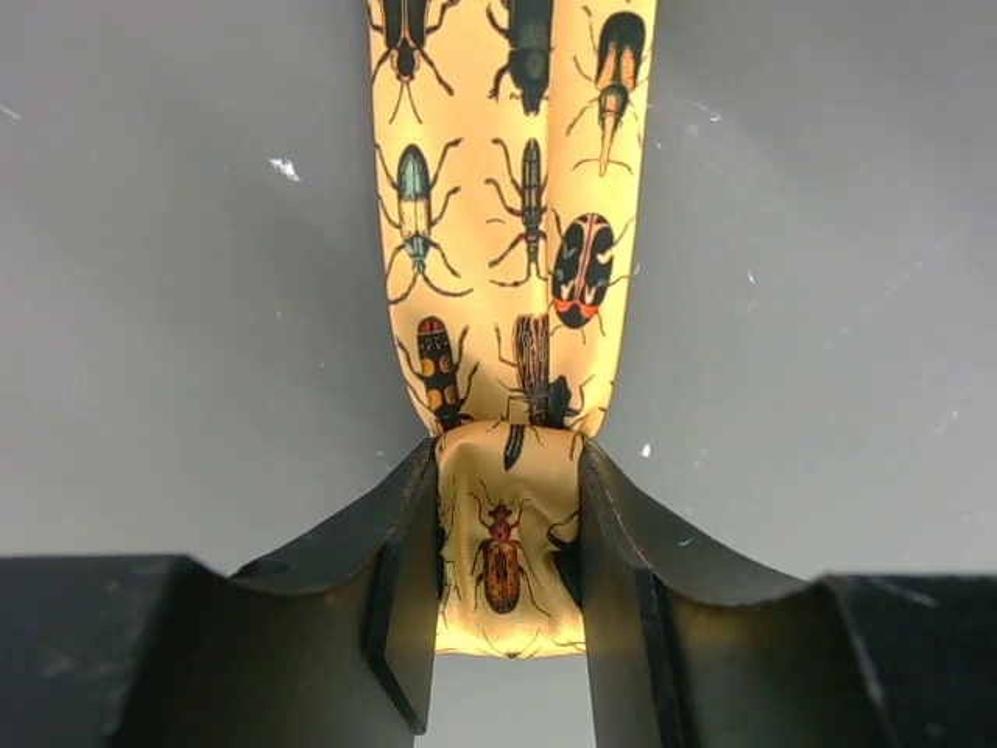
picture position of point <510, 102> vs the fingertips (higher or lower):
higher
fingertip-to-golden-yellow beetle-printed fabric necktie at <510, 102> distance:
3.1 inches
